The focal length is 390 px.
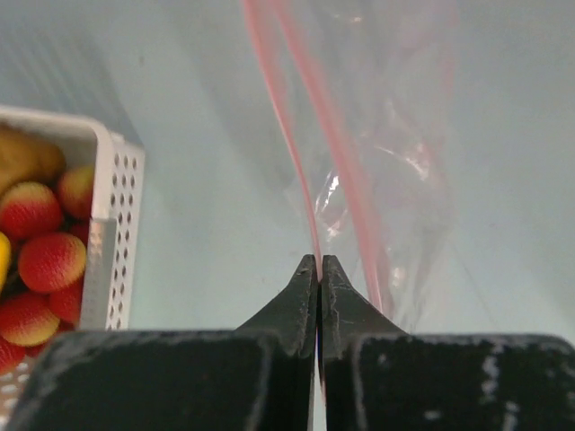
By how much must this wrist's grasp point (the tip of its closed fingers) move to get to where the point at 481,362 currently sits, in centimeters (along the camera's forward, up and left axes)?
(-11.8, 0.7, -0.3)

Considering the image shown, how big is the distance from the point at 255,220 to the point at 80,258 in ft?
0.44

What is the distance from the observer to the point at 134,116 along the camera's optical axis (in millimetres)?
349

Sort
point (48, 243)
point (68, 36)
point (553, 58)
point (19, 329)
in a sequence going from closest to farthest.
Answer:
1. point (48, 243)
2. point (19, 329)
3. point (553, 58)
4. point (68, 36)

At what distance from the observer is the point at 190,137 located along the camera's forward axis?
34.5cm

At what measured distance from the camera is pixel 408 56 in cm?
32.6

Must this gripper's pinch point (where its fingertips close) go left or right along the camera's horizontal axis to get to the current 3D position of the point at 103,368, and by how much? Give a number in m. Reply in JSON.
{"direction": "left", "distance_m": 0.029}

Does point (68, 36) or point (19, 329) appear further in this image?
point (68, 36)

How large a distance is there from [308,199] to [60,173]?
0.653ft

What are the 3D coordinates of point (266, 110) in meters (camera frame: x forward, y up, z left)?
(0.339, 0.091, 0.017)

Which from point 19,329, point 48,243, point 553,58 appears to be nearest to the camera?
point 48,243

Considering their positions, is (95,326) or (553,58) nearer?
(95,326)

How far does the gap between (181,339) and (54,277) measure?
0.26m

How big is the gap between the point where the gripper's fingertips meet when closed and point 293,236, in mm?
192

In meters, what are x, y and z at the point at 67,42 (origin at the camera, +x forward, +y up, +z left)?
(0.352, 0.149, 0.188)

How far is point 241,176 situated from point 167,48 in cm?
12.8

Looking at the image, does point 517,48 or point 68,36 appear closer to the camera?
point 517,48

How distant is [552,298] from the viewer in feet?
1.06

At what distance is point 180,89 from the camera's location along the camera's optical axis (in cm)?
34.5

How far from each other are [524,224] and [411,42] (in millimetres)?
189

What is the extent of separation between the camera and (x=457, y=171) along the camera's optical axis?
327mm

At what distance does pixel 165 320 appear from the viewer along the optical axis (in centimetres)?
35.2

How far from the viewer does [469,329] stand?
33.0cm

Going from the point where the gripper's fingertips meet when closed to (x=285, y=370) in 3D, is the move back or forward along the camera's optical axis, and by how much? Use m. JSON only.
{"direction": "back", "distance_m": 0.103}

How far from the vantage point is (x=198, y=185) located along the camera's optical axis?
34.6cm

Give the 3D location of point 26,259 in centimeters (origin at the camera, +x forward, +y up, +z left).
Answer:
(26.0, -2.8, 16.4)

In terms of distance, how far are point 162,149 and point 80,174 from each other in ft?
0.23
